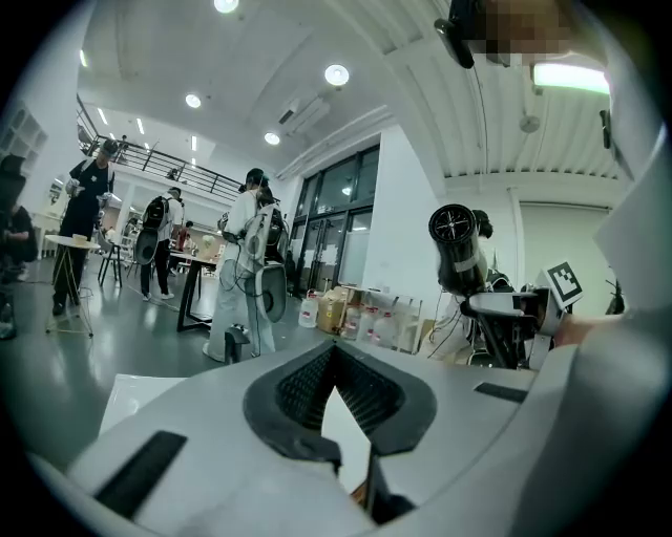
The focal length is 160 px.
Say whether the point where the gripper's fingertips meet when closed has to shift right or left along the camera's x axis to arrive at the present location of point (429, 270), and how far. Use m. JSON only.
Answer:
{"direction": "right", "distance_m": 1.441}

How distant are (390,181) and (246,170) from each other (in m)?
5.915

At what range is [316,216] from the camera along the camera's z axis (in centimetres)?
494.4

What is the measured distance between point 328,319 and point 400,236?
1854mm

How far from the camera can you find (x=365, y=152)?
165.94 inches

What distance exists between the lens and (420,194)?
2.478 metres

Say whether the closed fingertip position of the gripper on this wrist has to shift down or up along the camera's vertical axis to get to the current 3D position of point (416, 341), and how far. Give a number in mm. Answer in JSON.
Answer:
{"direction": "down", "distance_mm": 1057}

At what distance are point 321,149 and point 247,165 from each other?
3.356m

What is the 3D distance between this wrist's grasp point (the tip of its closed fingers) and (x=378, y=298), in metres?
2.480

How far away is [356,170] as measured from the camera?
425.5cm

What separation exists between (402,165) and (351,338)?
3.439 metres

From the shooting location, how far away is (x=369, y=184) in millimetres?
3951

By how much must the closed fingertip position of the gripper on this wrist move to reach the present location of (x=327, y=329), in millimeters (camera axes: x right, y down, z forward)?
(-129, 984, 2202)

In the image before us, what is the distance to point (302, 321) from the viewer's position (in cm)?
238.8

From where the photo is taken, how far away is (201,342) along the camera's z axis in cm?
113.6

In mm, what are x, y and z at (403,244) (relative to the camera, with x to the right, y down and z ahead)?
(1175, -310, 2544)

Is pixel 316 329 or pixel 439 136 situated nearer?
pixel 439 136

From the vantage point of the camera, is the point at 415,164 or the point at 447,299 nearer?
the point at 447,299

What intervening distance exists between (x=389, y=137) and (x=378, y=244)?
2.834 metres

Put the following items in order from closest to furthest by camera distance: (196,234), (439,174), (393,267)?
1. (439,174)
2. (393,267)
3. (196,234)

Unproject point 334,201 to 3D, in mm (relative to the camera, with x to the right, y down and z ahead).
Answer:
(-15, -1951, 4803)

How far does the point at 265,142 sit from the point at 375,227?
5.810 m

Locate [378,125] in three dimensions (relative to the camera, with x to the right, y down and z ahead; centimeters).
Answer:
(120.2, -380.7, 342.1)

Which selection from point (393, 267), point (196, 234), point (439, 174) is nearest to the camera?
point (439, 174)

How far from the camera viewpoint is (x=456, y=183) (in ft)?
6.674

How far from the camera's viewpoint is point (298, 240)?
5.582 m

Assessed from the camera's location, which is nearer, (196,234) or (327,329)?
(327,329)
